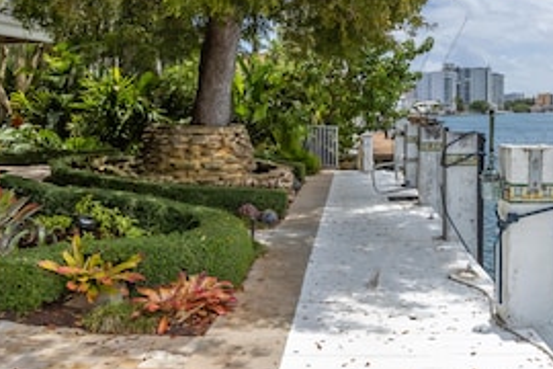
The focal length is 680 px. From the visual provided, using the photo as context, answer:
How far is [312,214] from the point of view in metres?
11.0

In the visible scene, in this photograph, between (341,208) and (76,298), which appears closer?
(76,298)

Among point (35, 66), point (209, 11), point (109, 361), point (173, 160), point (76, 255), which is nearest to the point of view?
point (109, 361)

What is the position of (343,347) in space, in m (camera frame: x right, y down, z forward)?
(0.49, 1.15, 5.01)

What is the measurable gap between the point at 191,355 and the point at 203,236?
1553 mm

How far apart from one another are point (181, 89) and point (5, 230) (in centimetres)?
1060

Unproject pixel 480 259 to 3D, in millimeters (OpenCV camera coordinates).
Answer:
(2290, 828, 7581)

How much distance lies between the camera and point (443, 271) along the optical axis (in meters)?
6.97

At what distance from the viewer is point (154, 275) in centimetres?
580

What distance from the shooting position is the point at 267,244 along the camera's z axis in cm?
866

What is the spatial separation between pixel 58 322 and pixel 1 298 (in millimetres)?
554

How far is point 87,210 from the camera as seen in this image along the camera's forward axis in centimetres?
745

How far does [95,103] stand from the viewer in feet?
52.0

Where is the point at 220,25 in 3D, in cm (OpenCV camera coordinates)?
(-90, -258, 1096)

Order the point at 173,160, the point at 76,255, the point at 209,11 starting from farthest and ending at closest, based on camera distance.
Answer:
the point at 173,160 > the point at 209,11 > the point at 76,255

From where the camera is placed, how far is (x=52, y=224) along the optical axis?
7184mm

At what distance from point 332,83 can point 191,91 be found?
370 centimetres

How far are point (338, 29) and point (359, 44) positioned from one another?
0.42 m

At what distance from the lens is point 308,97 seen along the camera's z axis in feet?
56.8

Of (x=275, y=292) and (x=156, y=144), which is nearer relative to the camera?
(x=275, y=292)

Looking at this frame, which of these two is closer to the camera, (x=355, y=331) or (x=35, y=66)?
(x=355, y=331)

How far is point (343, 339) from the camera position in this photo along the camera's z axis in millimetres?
5176

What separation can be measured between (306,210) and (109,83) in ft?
22.7
